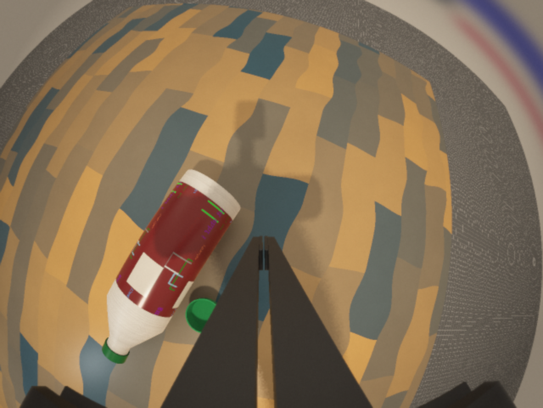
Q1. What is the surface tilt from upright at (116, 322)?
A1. roughly 63 deg

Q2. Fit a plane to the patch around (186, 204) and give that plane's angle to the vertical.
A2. roughly 86 deg

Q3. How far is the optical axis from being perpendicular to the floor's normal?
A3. roughly 71 deg

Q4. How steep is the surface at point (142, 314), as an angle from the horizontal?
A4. roughly 29 deg

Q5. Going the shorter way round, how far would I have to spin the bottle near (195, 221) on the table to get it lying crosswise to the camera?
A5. roughly 60 deg

